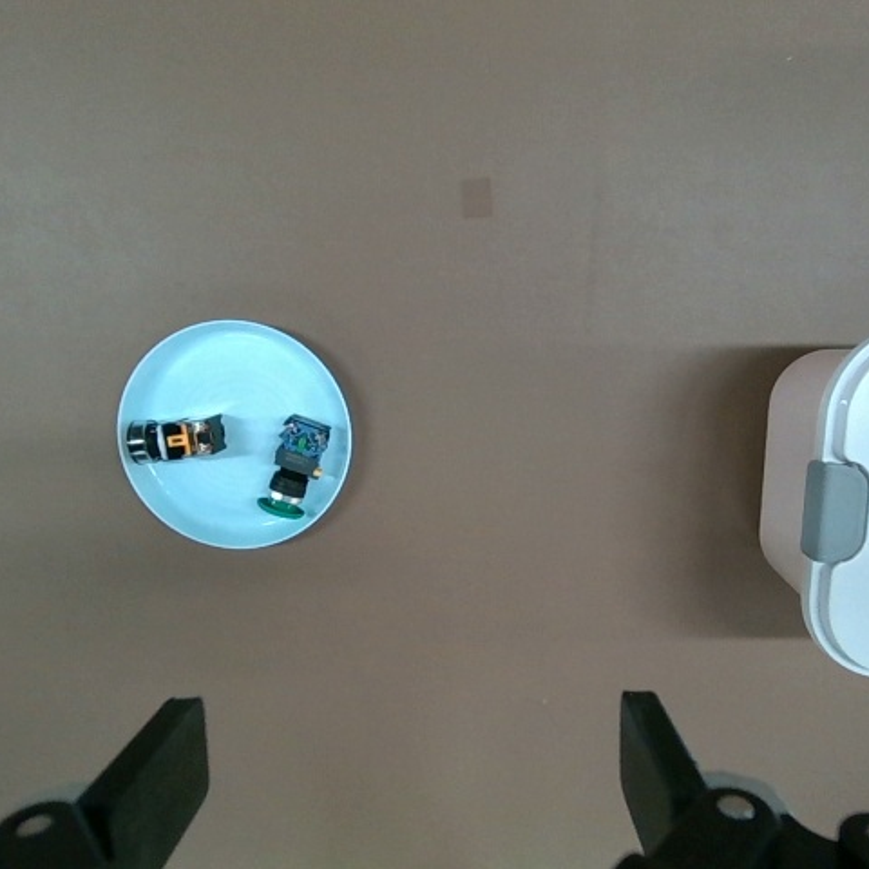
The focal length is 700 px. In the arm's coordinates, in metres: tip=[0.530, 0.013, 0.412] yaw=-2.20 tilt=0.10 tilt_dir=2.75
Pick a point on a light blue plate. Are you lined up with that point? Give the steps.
Light blue plate: at (248, 372)
Where the gripper would land: (437, 425)
Error right in the image ≈ -0.151 m
Error up in the image ≈ 0.047 m
Image right, in the arm's axes = (cos(yaw), sin(yaw)) = (cos(-2.20), sin(-2.20)) = (-0.589, -0.808)
Image up, in the arm's axes = (-sin(yaw), cos(yaw)) = (0.808, -0.589)
Move = error right × image right + error up × image up = -0.151 × (-0.589, -0.808) + 0.047 × (0.808, -0.589) = (0.127, 0.094) m
New position = tip + move = (0.530, 0.013) + (0.127, 0.094) = (0.657, 0.107) m
Distance to move = √(0.127² + 0.094²) = 0.158 m
Lined up (within 0.02 m)? 0.158 ≥ 0.02, so no
